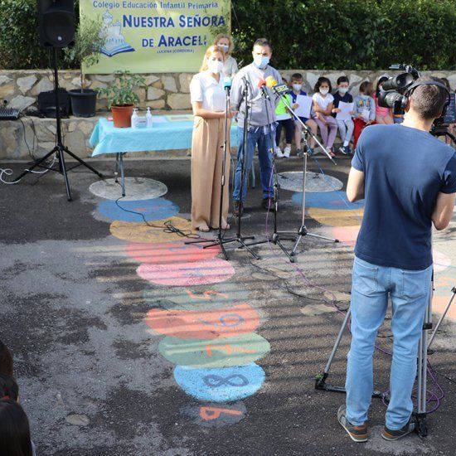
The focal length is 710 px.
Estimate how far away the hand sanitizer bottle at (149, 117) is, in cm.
855.5
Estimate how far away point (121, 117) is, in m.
8.477
